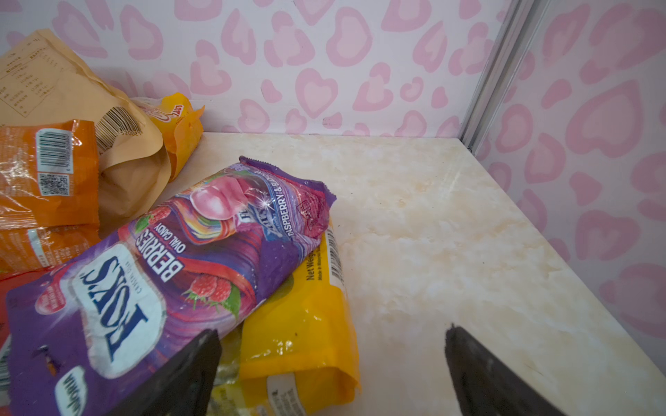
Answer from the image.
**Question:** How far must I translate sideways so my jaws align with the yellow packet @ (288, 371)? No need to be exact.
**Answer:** 2 cm left

